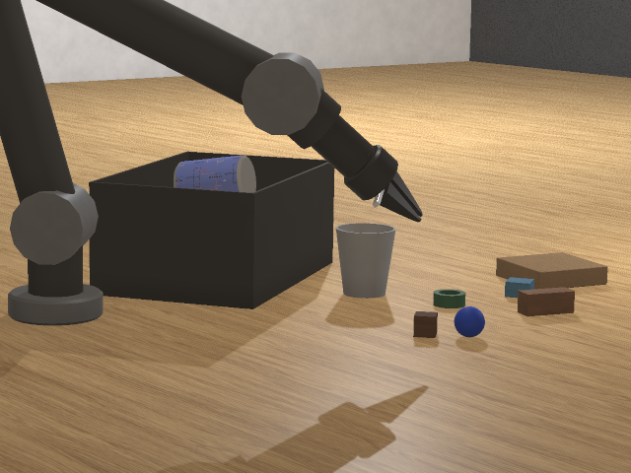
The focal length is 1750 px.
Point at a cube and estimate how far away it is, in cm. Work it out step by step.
Location: (425, 324)
Edge pixels: (425, 311), (425, 337)
Size in the image = 337 - 311 = 26 px
Physical size ≈ 3.5 cm
Distance from the camera = focal length × physical size / size in the image = 1750 × 3.5 / 26 = 235.6 cm
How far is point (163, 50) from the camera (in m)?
2.327
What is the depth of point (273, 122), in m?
2.293
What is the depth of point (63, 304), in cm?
241.0
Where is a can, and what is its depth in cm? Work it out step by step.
Location: (217, 174)
Edge pixels: (176, 169), (255, 174)
Size in the image = √((255 - 176)² + (174 - 169)²) = 79 px
Physical size ≈ 12.0 cm
Distance from the camera = focal length × physical size / size in the image = 1750 × 12.0 / 79 = 265.8 cm
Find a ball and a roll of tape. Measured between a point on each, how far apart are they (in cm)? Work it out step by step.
Ball: at (469, 321), depth ≈ 236.9 cm
Roll of tape: at (449, 299), depth ≈ 256.4 cm
Gap across the image ≈ 2.7 cm
Depth gap = 256.4 - 236.9 = 19.5 cm
Distance = √(gap across the image² + depth gap²) = √(2.7² + 19.5²) = 19.7 cm
